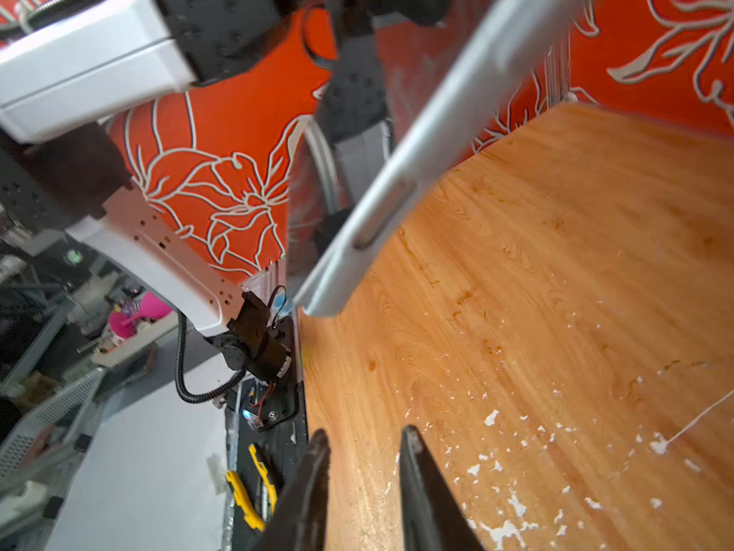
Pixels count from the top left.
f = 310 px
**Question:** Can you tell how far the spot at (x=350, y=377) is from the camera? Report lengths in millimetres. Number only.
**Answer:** 466

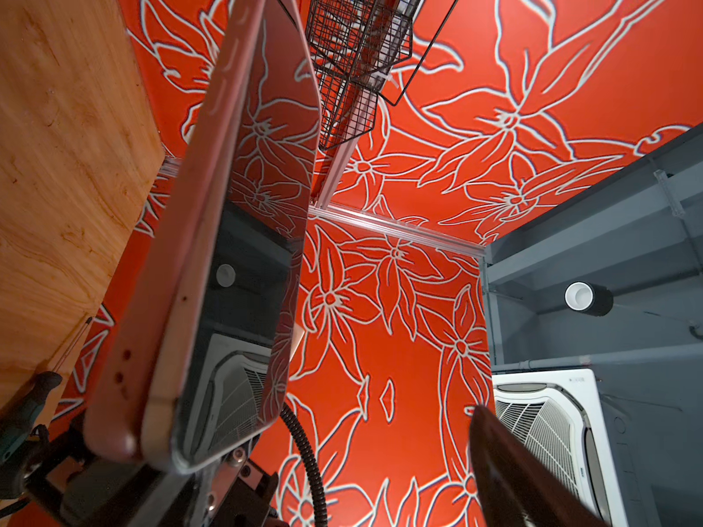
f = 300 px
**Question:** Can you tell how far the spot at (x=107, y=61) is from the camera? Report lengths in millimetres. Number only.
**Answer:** 397

